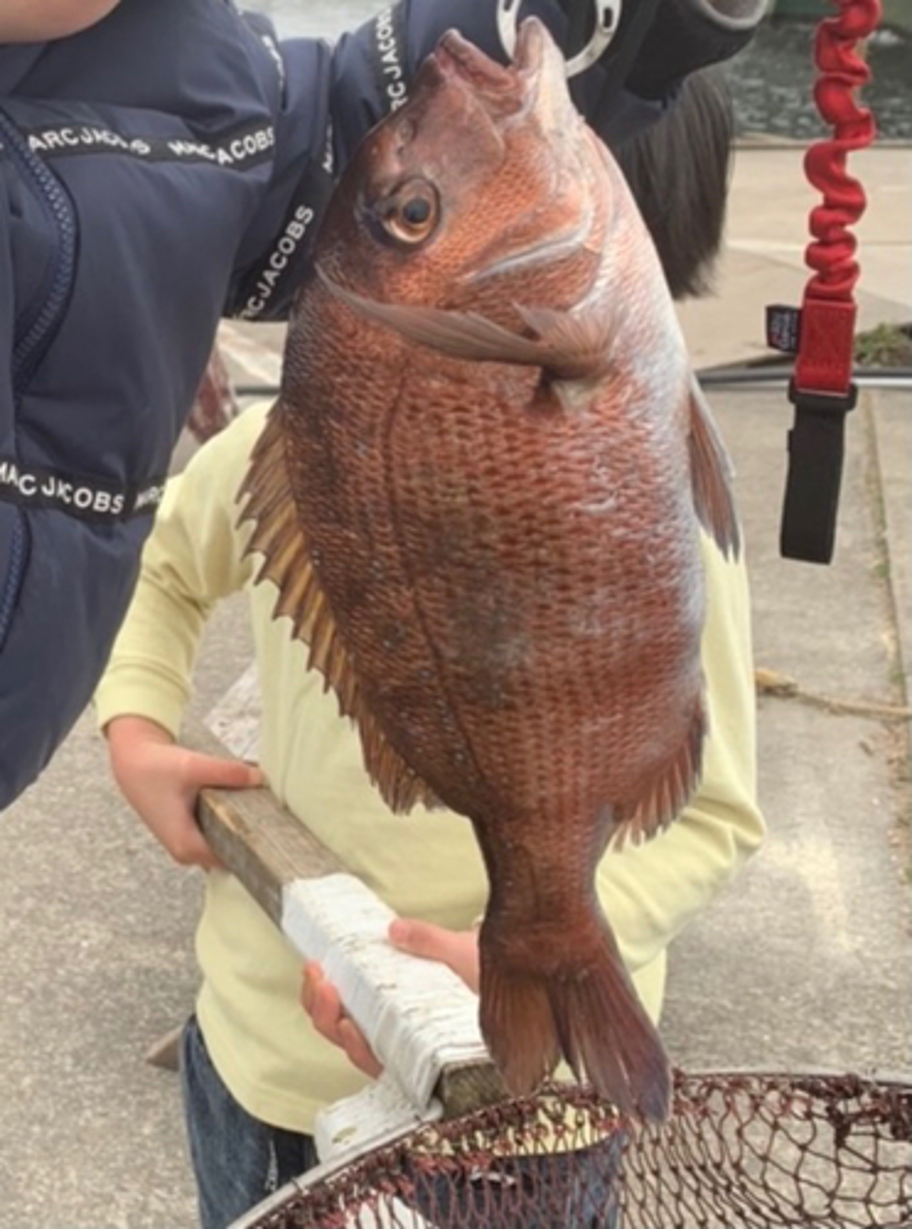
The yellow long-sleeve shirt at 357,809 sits 159.2 centimetres from the camera.
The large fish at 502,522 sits 112.1 centimetres from the camera.
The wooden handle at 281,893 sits 147.9 centimetres from the camera.
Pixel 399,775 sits 117.5 centimetres from the camera.
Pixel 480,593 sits 112.9 centimetres from the camera.
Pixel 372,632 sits 114.1 centimetres from the camera.
